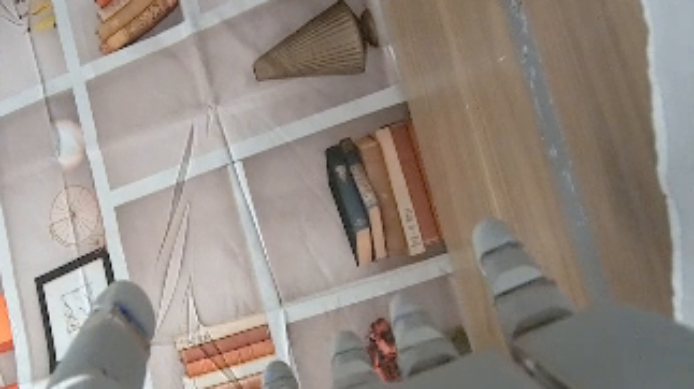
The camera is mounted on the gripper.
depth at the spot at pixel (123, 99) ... 54 centimetres.
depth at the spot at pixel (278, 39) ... 55 centimetres.
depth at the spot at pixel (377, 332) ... 49 centimetres.
